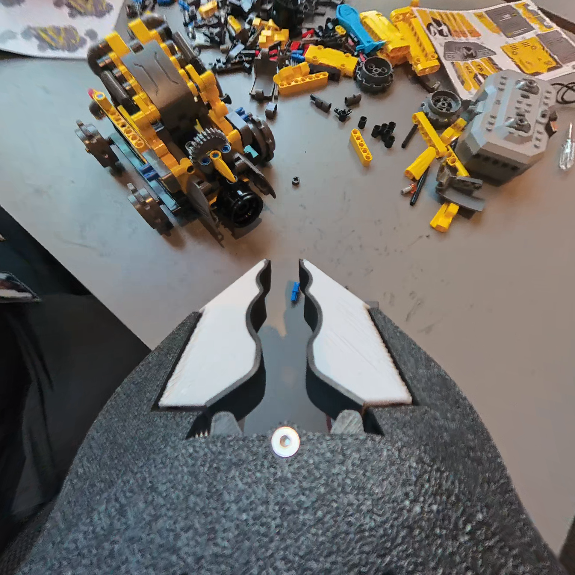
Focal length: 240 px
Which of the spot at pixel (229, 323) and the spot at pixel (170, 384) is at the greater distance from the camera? spot at pixel (229, 323)
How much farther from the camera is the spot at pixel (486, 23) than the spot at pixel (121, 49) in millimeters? 155
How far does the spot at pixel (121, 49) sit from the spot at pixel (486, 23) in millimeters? 418
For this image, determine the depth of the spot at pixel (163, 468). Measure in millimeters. 47
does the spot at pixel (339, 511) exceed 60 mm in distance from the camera no
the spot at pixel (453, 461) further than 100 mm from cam no
